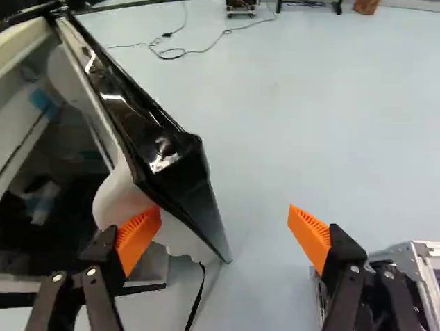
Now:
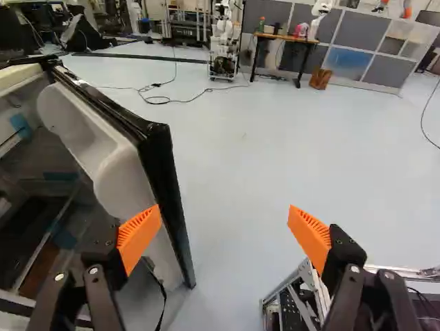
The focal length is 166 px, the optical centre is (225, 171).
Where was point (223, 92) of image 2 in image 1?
[245, 32]
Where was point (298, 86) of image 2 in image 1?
[339, 12]
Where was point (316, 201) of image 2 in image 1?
[366, 159]
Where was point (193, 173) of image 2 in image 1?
[224, 136]
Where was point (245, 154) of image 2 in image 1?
[279, 109]
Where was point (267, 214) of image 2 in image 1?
[309, 177]
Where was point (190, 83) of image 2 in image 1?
[204, 27]
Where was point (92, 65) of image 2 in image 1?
[95, 22]
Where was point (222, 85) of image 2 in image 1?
[242, 22]
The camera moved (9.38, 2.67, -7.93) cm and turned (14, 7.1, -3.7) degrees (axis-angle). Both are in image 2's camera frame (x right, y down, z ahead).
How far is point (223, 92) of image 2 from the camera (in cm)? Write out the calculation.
Match in image 1: (245, 32)
Lens distortion: small
Without the rotation = (245, 32) rotated by (-14, -7.1, 3.7) degrees = (229, 92)
Parallax in x = 229 − 223 = 6 px, too small to triangulate
Depth ≈ 257.8 cm
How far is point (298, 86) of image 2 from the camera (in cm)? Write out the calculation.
Match in image 1: (339, 12)
Lens distortion: too large to triangulate
Depth ≈ 307.2 cm
